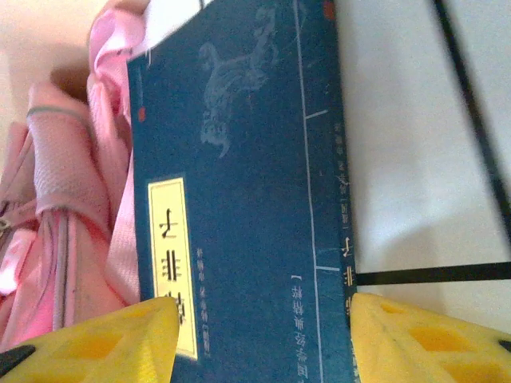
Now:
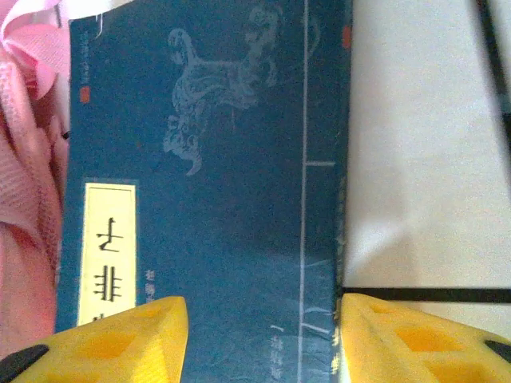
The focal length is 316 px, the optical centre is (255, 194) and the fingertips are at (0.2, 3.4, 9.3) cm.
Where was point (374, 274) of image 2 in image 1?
[393, 258]
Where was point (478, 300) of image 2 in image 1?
[496, 277]
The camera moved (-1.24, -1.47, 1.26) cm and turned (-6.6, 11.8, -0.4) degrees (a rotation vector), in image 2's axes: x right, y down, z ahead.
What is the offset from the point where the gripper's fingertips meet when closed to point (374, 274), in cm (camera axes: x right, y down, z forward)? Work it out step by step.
Same point in image 1: (393, 258)
Lens distortion: small
With the camera's turn undone = (393, 258) rotated by (6.6, -11.8, 0.4) degrees = (319, 219)
Parallax in x = 319 - 374 = -55 px
Pixels from centre = 319 - 255 = 64 px
Depth = (focal length × move right - pixels from centre × move ahead) / parallax = (316 × (-1.24) - 64 × 1.26) / (-55) = (-391.84 - 80.64) / (-55) = -472.48 / (-55) = 8.6 cm
Right of the camera = (x - centre x) × depth / focal length = (374 - 255) × 8.6 / 316 = 3.2 cm
Down from the camera = (y - centre y) × depth / focal length = (274 - 194) × 8.6 / 316 = 2.2 cm
From the fingertips = (right, down, depth) - fingertips = (3.2, 2.2, 8.6) - (0.2, 3.4, 9.3) = (3.0, -1.2, -0.7) cm
Between the fingers? maybe
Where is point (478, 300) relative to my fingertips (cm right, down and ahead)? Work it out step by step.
Same point in image 1: (496, 277)
Lens distortion: small
With the camera's turn undone = (496, 277) rotated by (6.6, -11.8, 0.4) degrees = (402, 233)
Parallax in x = 402 - 478 = -76 px
Pixels from centre = 402 - 255 = 147 px
Depth = (focal length × move right - pixels from centre × move ahead) / parallax = (316 × (-1.24) - 147 × 1.26) / (-76) = (-391.84 - 185.22) / (-76) = -577.06 / (-76) = 7.6 cm
Right of the camera = (x - centre x) × depth / focal length = (478 - 255) × 7.6 / 316 = 5.4 cm
Down from the camera = (y - centre y) × depth / focal length = (300 - 194) × 7.6 / 316 = 2.5 cm
From the fingertips = (right, down, depth) - fingertips = (5.4, 2.5, 7.6) - (0.2, 3.4, 9.3) = (5.2, -0.9, -1.7) cm
Between the fingers? no
